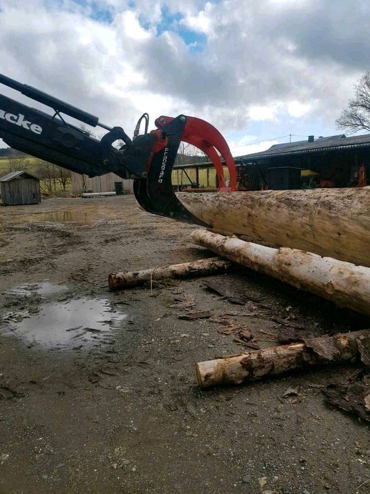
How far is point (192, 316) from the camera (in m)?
4.055
